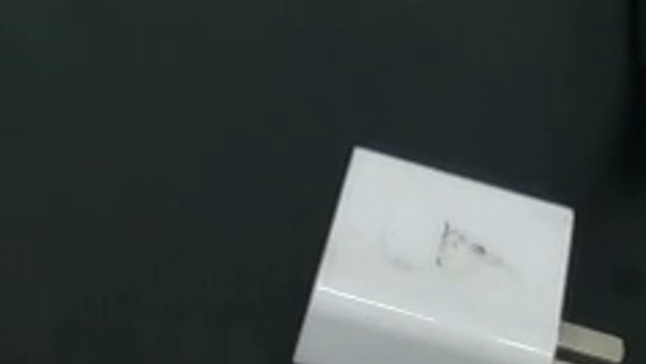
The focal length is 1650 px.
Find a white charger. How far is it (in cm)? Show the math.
Position in the image: (444, 272)
Edges: (325, 255), (619, 341)
Span in pixels = sqrt((619 - 325)^2 + (341 - 255)^2) = 306 px
Physical span: about 7.1 cm
Depth = focal length * physical span / span in pixels = 1650 * 7.1 / 306 = 38.3 cm
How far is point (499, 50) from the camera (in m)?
0.464
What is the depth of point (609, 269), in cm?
40.7
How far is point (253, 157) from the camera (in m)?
0.406
